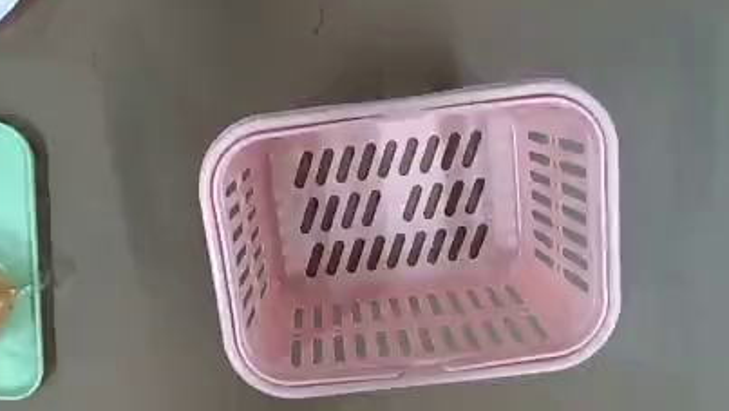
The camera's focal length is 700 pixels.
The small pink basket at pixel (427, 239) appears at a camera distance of 62.5 centimeters.
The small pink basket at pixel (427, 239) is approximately 27.5 centimeters in width.
